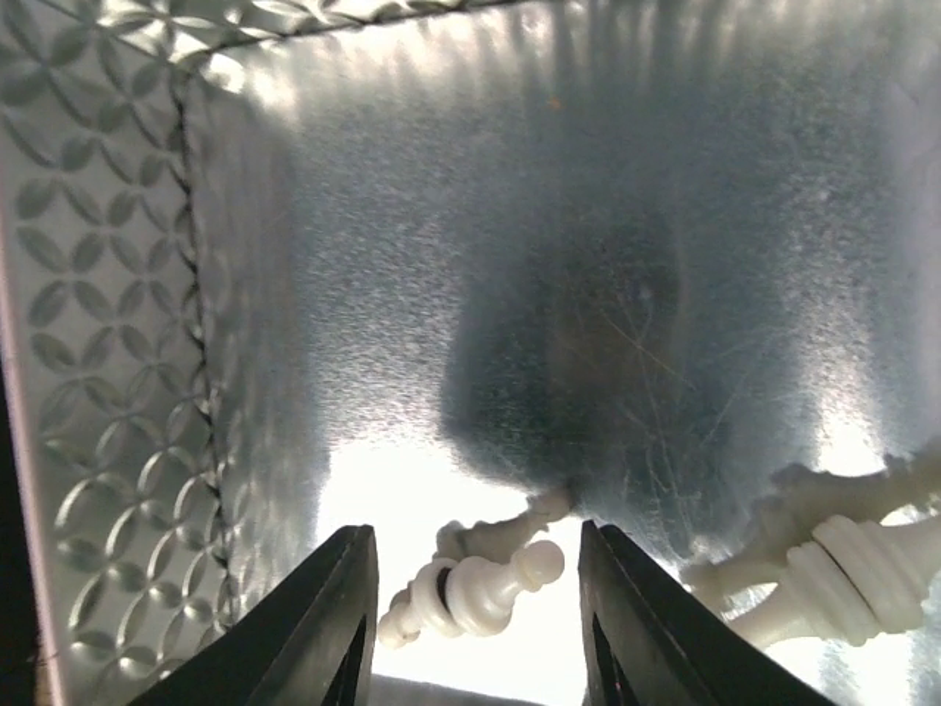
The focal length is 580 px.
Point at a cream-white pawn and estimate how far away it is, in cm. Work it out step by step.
Location: (854, 584)
Opposite edges: (833, 518), (837, 639)
Size in the image = sqrt((837 - 833)^2 + (639 - 518)^2) = 121 px
True size: about 2.0 cm
Distance from the camera = focal length * true size / size in the image = 580 * 2.0 / 121 = 9.6 cm
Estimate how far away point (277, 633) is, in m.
0.061
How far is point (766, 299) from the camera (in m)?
0.106
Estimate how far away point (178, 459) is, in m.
0.122
